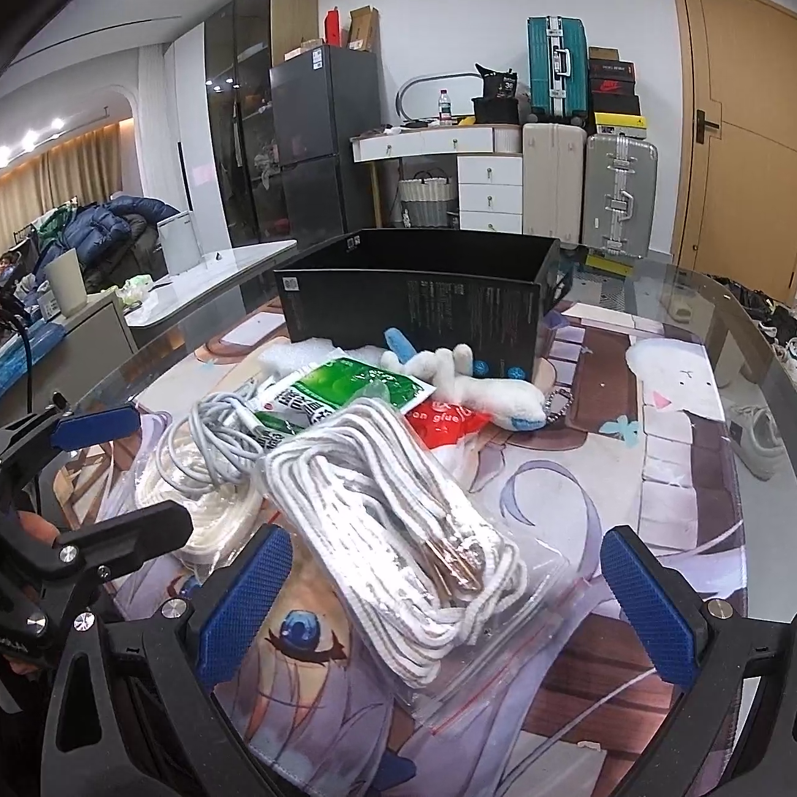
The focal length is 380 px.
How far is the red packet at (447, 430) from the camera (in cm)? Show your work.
Physical size ≈ 3.1 cm
Endpoints: (413, 408), (468, 443)
Size in pixels = √((468 - 413)² + (443 - 408)²) = 65 px
Depth = focal length · physical size / size in pixels = 380 · 3.1 / 65 = 18.1 cm
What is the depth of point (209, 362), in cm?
28.4
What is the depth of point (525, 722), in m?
0.10
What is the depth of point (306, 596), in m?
0.13
